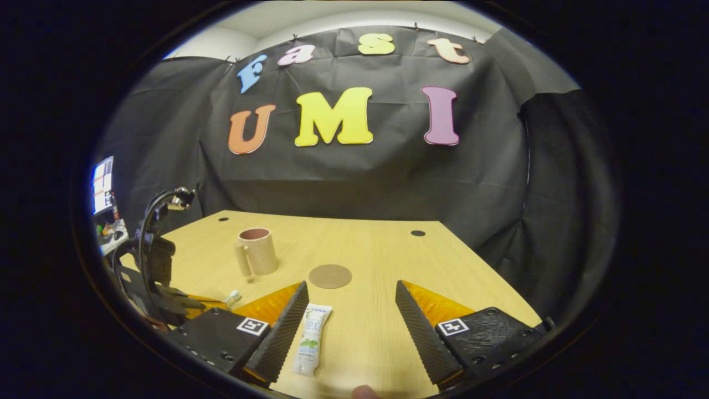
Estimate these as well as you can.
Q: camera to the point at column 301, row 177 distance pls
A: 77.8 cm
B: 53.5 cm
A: A
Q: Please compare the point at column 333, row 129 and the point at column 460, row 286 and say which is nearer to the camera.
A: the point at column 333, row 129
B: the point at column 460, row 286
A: B
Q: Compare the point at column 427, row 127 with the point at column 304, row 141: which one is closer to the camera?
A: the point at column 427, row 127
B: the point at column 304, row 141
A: A
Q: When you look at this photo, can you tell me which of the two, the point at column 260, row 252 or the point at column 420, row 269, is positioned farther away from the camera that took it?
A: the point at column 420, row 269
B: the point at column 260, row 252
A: A
